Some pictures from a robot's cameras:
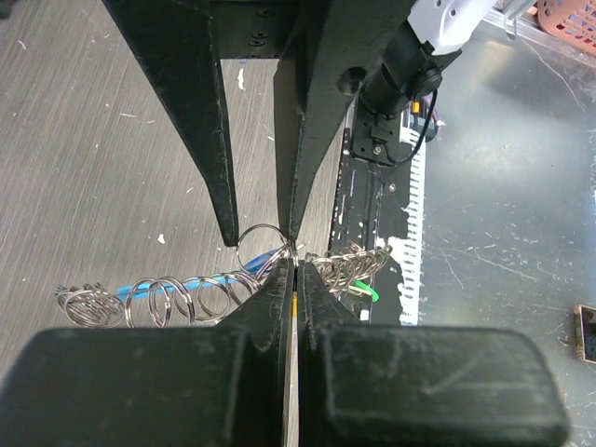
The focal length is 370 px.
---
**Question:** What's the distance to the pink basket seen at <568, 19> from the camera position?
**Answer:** About 66.7 centimeters

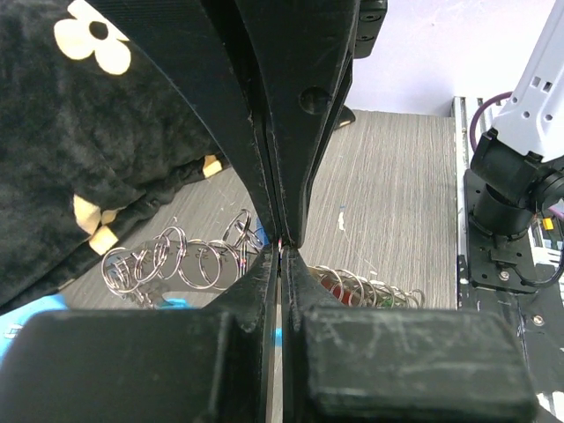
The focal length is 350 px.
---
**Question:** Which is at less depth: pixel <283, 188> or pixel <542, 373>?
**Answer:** Pixel <283, 188>

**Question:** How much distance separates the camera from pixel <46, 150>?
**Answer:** About 39.8 centimeters

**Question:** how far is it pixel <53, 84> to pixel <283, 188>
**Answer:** About 40.9 centimeters

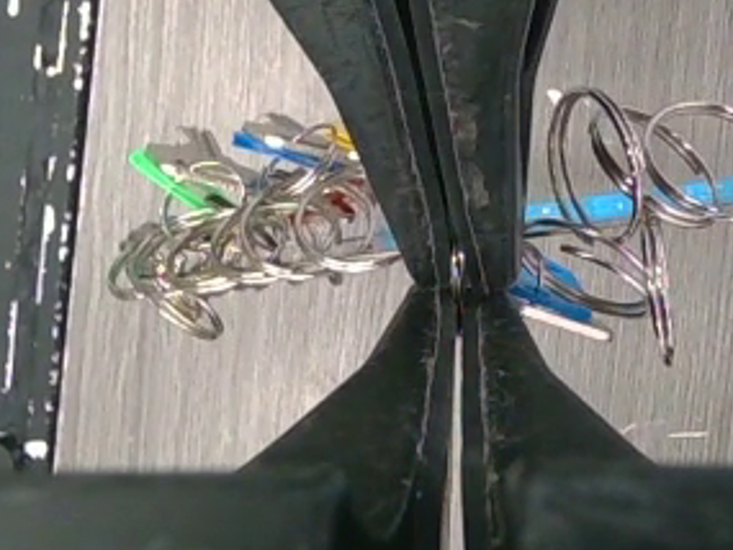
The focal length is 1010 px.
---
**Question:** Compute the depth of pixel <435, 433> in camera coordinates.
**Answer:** About 9.3 centimeters

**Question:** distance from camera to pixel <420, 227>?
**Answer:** About 12.7 centimeters

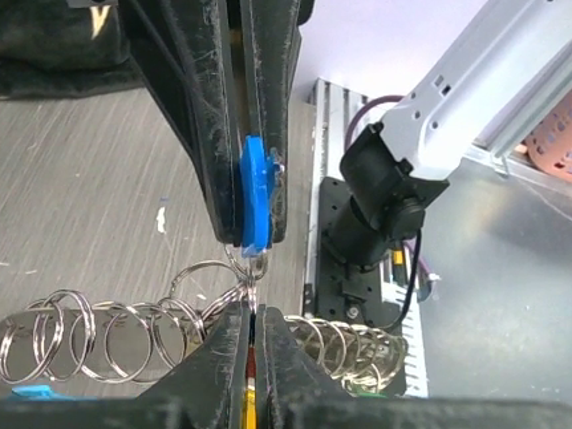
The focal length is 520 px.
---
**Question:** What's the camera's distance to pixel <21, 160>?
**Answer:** About 48.7 centimeters

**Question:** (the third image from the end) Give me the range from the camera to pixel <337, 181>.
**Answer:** About 54.3 centimeters

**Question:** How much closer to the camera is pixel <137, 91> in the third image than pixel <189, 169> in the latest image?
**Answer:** 14.1 centimeters

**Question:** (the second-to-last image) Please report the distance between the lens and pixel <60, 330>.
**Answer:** About 44.2 centimeters

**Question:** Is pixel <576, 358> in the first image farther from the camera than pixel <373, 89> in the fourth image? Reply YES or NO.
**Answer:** NO

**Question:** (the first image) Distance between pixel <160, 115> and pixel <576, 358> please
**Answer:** About 65.5 centimeters

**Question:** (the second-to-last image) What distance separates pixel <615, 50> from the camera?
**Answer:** About 40.7 centimeters

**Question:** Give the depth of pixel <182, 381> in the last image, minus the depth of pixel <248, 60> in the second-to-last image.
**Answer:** -33.2 centimeters

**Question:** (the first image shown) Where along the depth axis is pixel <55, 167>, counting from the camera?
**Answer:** About 38.7 centimeters

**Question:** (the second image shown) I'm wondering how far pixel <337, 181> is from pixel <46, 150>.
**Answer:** About 39.0 centimeters

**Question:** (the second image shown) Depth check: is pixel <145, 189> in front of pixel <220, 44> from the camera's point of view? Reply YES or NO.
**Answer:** NO

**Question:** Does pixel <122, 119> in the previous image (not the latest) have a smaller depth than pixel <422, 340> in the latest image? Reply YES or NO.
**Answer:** YES

